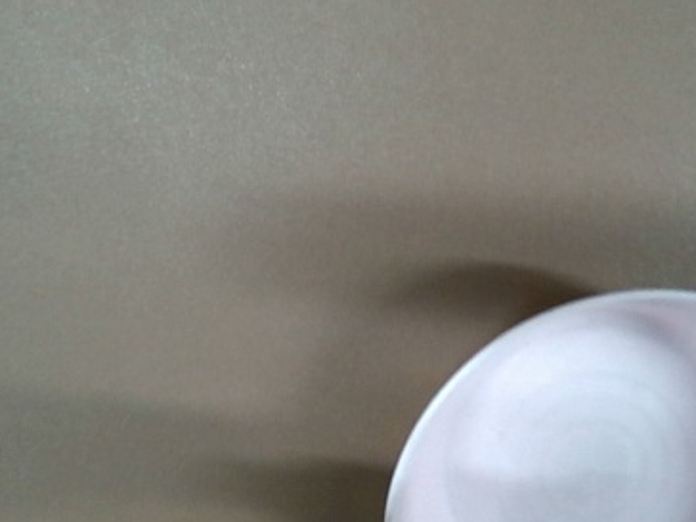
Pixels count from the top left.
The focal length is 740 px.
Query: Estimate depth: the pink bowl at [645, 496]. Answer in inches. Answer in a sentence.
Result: The depth is 7.8 inches.
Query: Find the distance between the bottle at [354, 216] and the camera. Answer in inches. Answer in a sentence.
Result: I don't see the bottle anywhere in the frame.
